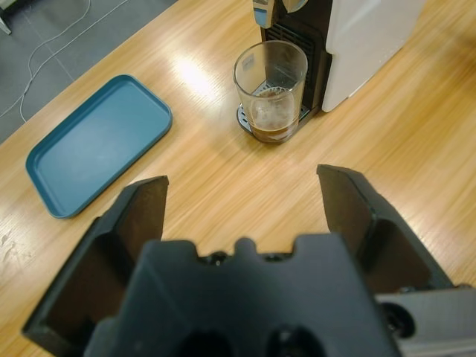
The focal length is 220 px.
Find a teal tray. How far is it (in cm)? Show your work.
Position in the image: (92, 152)
Edge pixels: (40, 195), (151, 93)
Apparent size = sqrt((151 - 40)^2 + (195 - 93)^2) = 151 px
Real size: about 24.2 cm
Depth = focal length * real size / apparent size = 220 * 24.2 / 151 = 35.3 cm
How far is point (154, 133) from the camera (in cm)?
35.0
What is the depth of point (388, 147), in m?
0.28
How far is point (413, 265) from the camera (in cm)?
6.6
